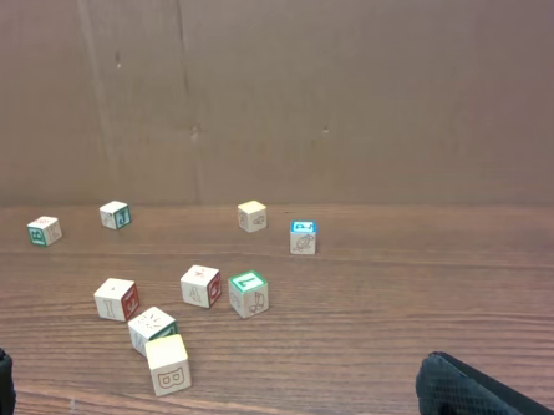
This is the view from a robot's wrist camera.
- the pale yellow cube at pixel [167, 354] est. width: 2.9 cm.
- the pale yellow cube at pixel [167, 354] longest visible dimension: 4.2 cm.
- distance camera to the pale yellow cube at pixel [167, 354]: 31.3 cm.
